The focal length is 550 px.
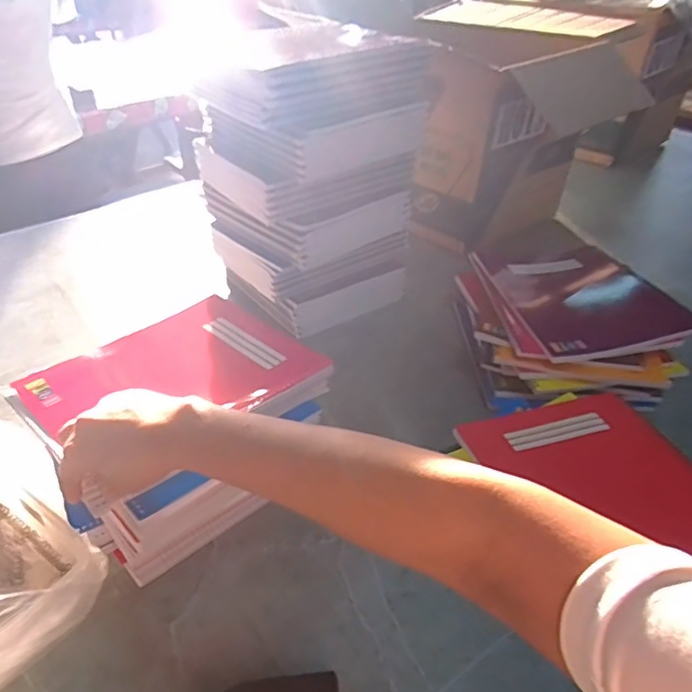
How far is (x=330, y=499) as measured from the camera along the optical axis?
0.988 feet

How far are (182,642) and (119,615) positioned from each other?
6.8 centimetres

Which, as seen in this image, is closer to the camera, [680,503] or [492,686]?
[492,686]

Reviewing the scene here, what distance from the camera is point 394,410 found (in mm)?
775

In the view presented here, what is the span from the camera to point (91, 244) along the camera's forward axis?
3.462ft

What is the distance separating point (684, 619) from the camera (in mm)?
213

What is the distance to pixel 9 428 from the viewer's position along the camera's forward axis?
558 mm

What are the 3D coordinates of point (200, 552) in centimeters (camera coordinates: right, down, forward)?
(-14.5, 20.6, 51.4)

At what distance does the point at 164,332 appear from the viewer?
58.5 cm

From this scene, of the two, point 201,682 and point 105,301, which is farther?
point 105,301

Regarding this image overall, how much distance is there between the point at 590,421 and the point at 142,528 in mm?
486

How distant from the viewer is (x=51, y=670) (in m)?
0.417

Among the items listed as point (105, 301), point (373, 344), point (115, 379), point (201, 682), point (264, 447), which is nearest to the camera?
point (264, 447)

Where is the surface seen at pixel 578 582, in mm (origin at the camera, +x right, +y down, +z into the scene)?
(98, 101, 233)

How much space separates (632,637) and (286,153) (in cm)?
103.4

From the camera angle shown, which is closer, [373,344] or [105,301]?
[373,344]

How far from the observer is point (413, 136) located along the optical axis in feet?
3.279

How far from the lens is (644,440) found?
1.974 feet

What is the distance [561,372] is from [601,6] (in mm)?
962

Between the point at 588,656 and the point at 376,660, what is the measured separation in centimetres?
26.9

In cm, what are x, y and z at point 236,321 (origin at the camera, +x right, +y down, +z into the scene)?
(-12.2, -2.5, 59.7)

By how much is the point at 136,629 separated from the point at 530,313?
71.6 cm

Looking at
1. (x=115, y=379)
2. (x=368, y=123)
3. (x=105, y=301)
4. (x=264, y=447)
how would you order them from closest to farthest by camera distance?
1. (x=264, y=447)
2. (x=115, y=379)
3. (x=105, y=301)
4. (x=368, y=123)
